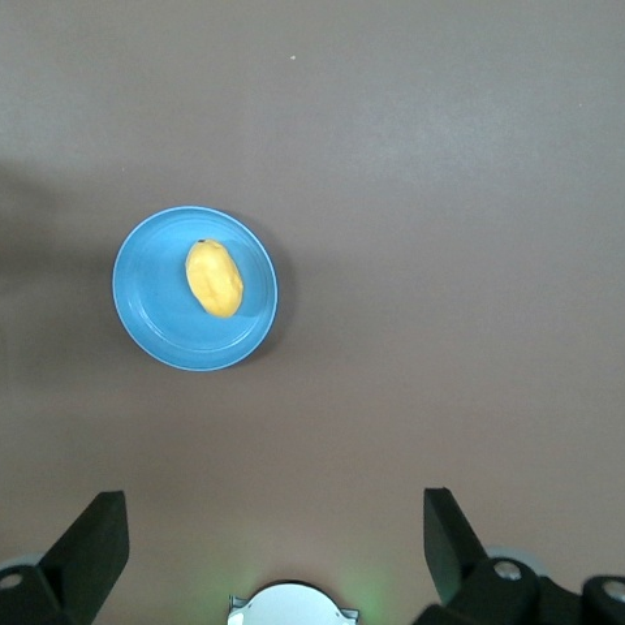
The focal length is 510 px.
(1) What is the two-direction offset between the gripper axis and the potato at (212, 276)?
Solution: Left 0.088 m, up 0.056 m.
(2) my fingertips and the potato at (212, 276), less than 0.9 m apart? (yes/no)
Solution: Yes.
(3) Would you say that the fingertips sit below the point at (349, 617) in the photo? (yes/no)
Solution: No.
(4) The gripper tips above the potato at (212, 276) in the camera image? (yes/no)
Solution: No.
